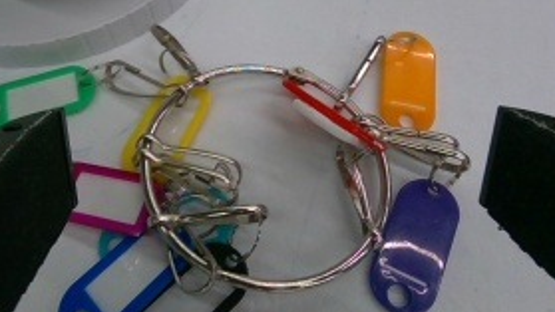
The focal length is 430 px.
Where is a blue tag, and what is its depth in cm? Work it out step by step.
Location: (408, 269)
Edge pixels: (385, 238), (446, 257)
Span in the image = sqrt((446 - 385)^2 + (257 - 238)^2) = 64 px
Actual span ≈ 2.0 cm
Distance = focal length * actual span / span in the image = 430 * 2.0 / 64 = 13.4 cm
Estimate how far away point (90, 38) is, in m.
0.179
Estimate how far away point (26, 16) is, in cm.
18.0
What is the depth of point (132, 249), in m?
0.142
